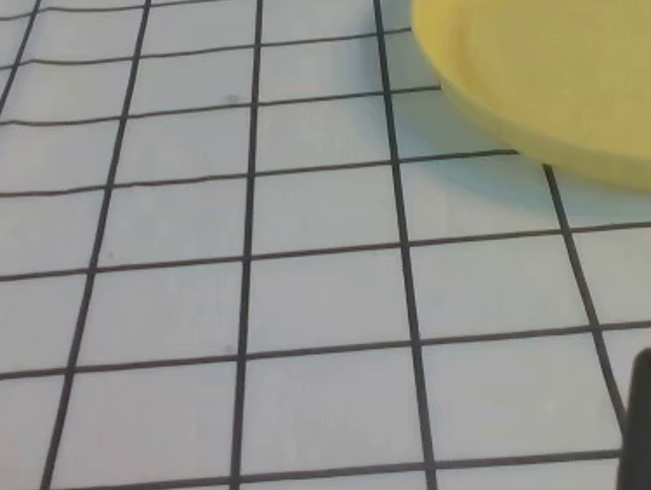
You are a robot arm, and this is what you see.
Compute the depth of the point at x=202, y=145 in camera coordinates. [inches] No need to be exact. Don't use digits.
fifteen inches
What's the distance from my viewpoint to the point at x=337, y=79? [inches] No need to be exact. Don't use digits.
fifteen inches
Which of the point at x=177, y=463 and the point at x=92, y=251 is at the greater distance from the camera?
the point at x=92, y=251
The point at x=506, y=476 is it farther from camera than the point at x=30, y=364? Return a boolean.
false
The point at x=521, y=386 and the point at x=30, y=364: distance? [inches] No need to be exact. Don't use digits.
five inches
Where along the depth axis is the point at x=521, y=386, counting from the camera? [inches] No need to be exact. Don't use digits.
eleven inches
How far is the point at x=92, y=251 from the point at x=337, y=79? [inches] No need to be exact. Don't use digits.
five inches
